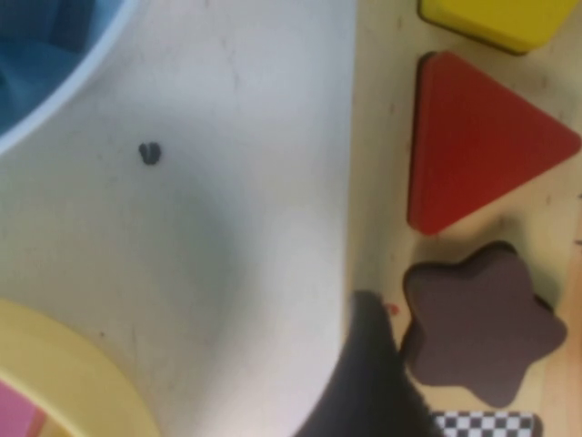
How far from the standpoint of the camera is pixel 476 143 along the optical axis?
0.111 meters

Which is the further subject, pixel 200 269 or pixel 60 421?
pixel 200 269

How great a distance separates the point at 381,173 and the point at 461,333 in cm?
3.8

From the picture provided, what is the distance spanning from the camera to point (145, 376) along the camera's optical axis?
13.0 centimetres

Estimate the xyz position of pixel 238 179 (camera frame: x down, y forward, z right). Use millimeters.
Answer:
(-10, 123, -10)

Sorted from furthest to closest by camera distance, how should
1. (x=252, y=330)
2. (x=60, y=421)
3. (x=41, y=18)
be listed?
(x=252, y=330) > (x=41, y=18) > (x=60, y=421)

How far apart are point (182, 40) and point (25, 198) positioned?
0.049 meters

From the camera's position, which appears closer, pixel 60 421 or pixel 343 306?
pixel 60 421

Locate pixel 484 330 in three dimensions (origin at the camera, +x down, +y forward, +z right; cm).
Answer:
(2.3, 11.8, 4.3)

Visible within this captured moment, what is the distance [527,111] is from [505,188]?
0.016 meters

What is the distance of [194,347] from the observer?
129 millimetres

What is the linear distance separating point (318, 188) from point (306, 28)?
0.112 ft

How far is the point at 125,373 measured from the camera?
0.129 meters

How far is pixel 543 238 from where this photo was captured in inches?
4.75

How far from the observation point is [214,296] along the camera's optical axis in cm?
12.7

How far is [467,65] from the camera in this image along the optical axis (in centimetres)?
10.9

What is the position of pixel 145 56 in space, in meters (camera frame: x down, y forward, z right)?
(-0.036, 0.119, -0.030)

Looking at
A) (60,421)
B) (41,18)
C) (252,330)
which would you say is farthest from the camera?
(252,330)

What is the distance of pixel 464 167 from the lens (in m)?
0.112

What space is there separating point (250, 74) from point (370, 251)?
47mm

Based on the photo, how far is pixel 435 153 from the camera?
0.368 feet
